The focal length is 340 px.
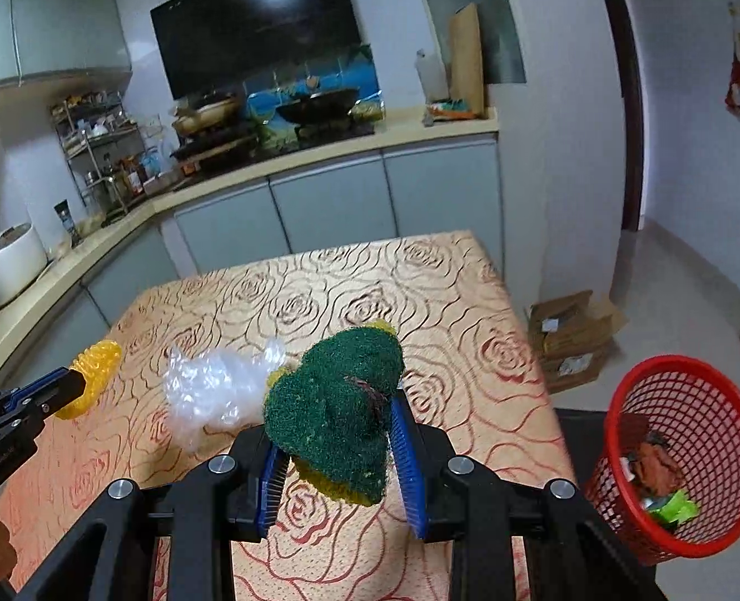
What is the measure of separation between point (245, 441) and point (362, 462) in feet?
0.109

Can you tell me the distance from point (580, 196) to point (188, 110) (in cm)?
122.9

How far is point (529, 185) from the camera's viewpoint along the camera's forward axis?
874 millimetres

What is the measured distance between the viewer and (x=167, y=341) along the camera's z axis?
1.408 ft

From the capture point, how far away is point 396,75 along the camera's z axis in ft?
4.238

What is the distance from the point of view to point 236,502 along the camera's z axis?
63 millimetres

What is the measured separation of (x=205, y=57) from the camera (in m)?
1.059

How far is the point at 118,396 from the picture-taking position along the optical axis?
34.5cm

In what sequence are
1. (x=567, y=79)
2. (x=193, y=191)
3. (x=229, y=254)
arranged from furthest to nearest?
(x=229, y=254), (x=193, y=191), (x=567, y=79)

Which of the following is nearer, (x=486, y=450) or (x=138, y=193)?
(x=486, y=450)

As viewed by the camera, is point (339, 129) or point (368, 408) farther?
point (339, 129)

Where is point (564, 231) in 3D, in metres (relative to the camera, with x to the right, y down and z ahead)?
(0.565, -0.203, 0.862)

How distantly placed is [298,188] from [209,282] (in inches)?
22.26

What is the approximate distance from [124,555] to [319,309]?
1.255ft

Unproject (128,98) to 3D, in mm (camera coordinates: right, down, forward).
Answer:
(-1147, -1023, 1139)

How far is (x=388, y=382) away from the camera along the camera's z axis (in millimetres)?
107

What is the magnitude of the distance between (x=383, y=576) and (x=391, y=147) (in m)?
1.039

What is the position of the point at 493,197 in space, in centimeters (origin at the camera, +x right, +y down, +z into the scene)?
(42.4, -35.2, 107.5)

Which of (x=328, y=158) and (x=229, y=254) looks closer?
(x=328, y=158)

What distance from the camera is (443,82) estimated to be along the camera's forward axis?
4.027 feet

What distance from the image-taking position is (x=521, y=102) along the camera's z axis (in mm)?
741

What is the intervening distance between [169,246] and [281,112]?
2.089 feet

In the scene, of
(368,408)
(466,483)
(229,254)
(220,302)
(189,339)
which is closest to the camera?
(466,483)
